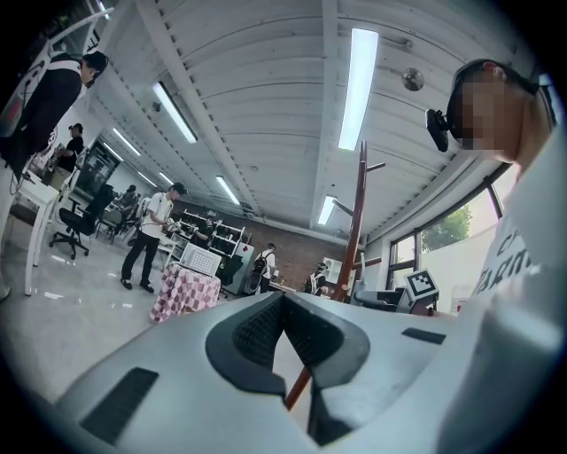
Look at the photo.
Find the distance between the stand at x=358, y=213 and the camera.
About 0.40 meters
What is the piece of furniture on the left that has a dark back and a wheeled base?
An office chair
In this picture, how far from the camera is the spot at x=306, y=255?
About 4.24 meters
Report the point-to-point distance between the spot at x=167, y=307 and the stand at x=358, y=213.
About 1.75 meters
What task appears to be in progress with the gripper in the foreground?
The gripper appears to be positioned around or near a reddish-brown wooden rack with peg-like branches.
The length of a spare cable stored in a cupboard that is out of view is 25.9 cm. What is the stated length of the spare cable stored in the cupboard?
25.9 cm
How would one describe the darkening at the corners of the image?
Strong black fisheye vignetting
